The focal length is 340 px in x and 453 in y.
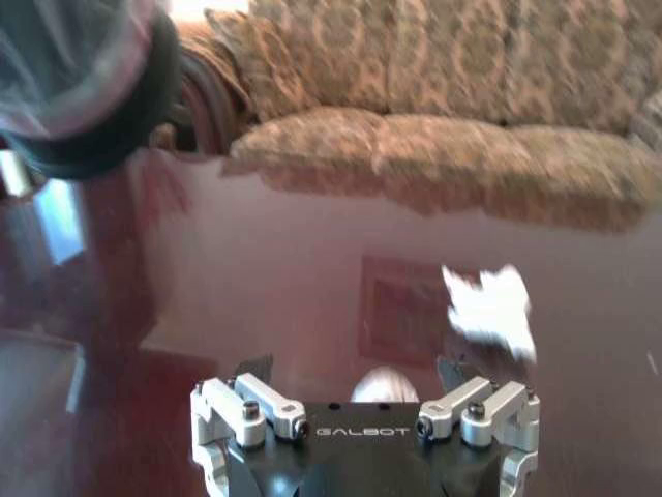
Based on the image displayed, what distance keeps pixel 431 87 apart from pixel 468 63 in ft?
0.578

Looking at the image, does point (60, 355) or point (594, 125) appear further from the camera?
point (594, 125)

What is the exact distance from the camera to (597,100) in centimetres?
145.3

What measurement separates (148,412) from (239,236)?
297mm

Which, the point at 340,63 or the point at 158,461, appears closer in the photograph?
the point at 158,461

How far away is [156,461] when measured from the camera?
26.9cm

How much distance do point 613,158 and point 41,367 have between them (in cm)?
150.5

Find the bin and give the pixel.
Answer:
[88, 84]

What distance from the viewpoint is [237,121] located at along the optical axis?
1.313 meters

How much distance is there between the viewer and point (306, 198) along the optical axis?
2.317 ft

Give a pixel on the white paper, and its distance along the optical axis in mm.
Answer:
[488, 311], 395 mm

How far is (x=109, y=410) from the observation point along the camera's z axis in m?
0.306

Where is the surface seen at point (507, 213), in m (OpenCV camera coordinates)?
(0.349, -0.061, 0.673)

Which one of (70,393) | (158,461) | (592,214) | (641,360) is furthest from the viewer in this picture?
(592,214)

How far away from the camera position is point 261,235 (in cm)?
58.0

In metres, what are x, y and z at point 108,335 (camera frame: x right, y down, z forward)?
(-0.258, 0.070, 0.382)

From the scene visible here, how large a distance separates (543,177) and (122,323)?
119.2 cm

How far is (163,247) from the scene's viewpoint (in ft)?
1.756

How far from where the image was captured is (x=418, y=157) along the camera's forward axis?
1137 millimetres
